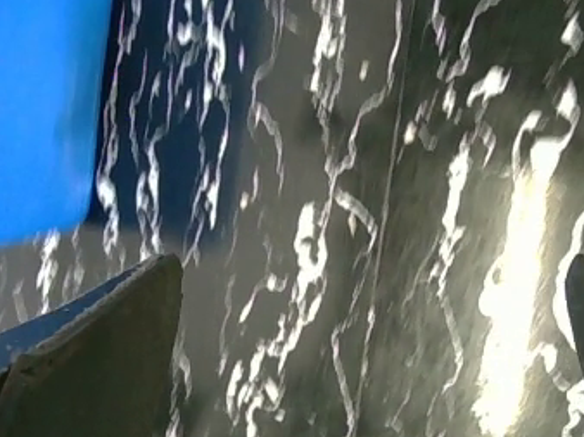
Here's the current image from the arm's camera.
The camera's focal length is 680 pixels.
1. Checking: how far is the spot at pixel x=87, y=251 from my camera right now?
23.2 in
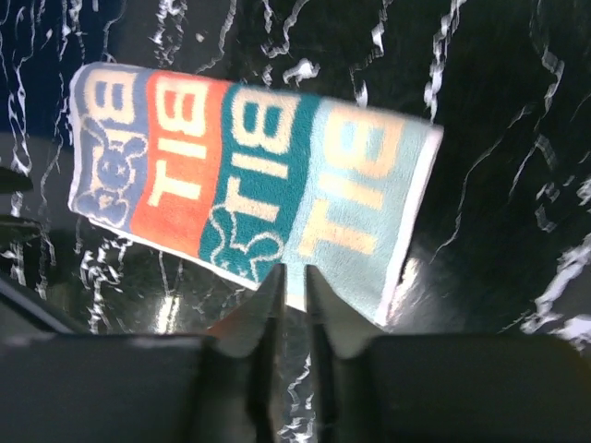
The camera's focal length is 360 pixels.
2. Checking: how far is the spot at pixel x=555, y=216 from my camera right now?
7.4 in
